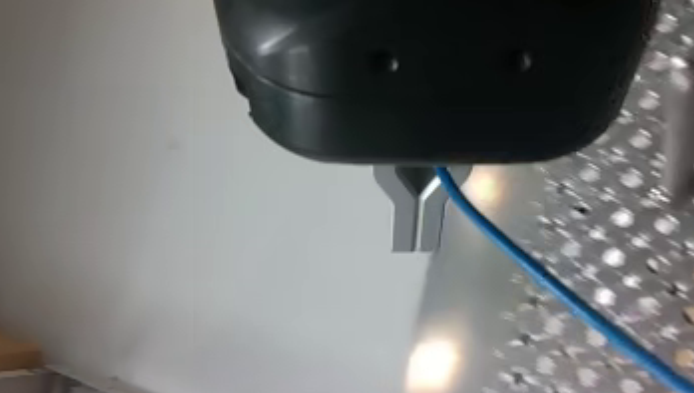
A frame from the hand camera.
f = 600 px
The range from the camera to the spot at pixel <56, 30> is 1.63 m.
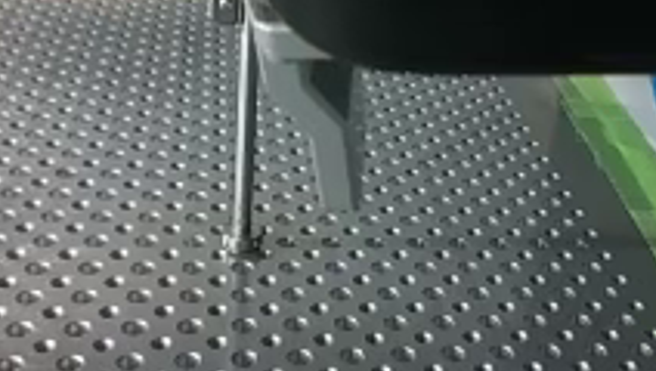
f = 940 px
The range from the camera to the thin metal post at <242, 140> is 0.40 m.
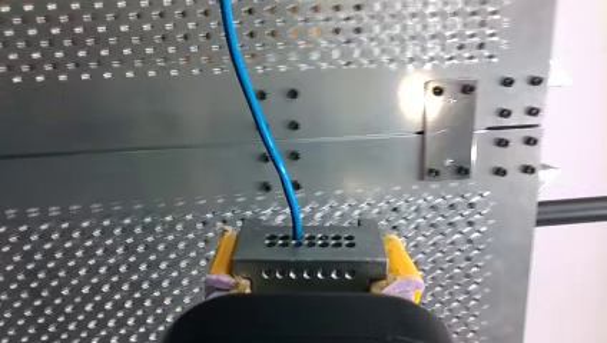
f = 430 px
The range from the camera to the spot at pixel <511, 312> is 0.49 m.
